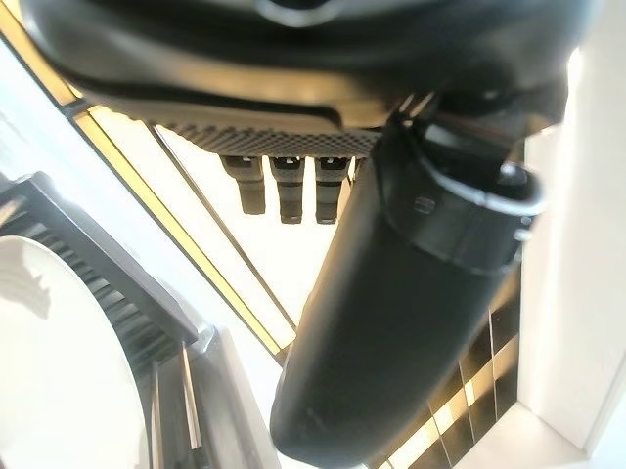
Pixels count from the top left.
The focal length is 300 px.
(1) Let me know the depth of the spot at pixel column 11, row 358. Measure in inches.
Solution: 6.5 inches
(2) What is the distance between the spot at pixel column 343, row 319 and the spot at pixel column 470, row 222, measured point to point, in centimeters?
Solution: 3.3 centimeters
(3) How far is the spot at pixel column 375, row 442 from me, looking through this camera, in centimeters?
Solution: 8.1 centimeters
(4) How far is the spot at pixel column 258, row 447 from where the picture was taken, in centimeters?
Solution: 25.5 centimeters
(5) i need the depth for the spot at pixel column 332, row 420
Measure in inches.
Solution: 3.1 inches
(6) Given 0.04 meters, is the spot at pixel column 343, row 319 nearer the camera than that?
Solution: No
